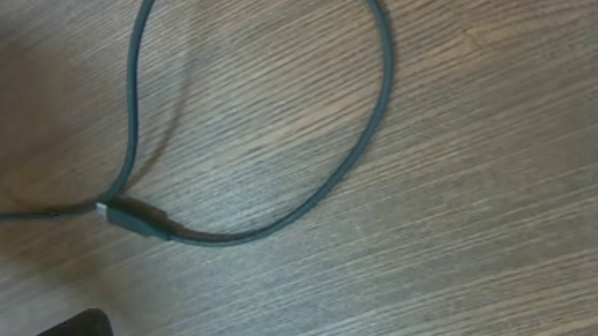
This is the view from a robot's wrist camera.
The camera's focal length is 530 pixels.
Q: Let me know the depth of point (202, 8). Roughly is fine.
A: 10 in
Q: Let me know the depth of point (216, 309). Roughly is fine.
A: 11 in
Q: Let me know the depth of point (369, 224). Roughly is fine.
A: 9 in
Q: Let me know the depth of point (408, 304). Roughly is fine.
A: 9 in
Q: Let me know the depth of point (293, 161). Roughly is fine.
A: 10 in
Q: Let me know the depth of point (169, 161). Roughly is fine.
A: 10 in
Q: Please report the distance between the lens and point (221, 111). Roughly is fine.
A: 10 in
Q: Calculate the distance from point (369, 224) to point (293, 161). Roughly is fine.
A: 2 in
